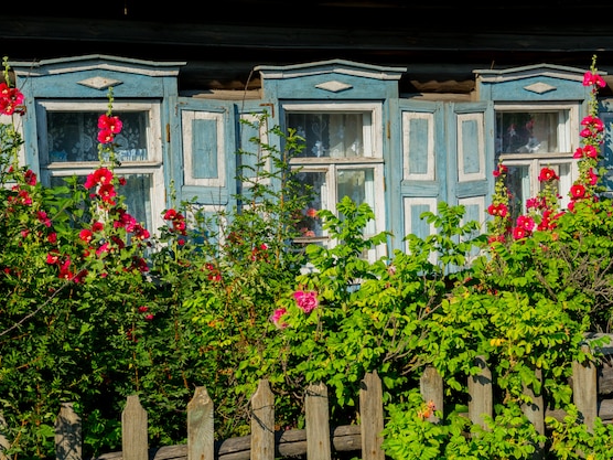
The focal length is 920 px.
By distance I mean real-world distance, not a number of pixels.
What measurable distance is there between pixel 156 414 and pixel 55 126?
2820 mm

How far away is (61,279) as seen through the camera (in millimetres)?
4155

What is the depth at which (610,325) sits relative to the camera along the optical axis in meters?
4.86

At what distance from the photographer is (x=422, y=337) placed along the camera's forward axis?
401cm

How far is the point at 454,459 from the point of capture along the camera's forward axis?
3720 millimetres

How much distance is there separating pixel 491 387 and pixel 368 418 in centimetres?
58

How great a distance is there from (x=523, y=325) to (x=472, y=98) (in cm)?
350

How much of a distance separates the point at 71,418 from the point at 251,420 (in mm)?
711

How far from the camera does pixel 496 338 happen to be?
417 cm

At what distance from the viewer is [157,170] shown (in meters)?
6.27

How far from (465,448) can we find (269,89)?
3455 millimetres

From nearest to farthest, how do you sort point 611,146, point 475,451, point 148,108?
point 475,451 < point 148,108 < point 611,146

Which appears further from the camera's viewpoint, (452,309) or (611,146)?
(611,146)

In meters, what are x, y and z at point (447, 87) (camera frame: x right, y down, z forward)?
(1.09, -1.10, 7.13)

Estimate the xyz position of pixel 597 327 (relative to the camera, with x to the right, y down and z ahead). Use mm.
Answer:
(1527, 510, 4836)

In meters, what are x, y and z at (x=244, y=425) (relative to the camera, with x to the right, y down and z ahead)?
(-0.28, 0.86, 4.07)

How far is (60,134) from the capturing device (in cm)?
613

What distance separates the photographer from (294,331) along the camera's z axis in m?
3.99

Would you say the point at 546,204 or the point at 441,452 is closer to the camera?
the point at 441,452

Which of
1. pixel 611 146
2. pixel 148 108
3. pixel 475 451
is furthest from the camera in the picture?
pixel 611 146

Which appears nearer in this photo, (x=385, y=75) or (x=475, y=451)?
(x=475, y=451)

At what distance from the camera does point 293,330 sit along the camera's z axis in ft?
13.1

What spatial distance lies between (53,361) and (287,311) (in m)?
1.04
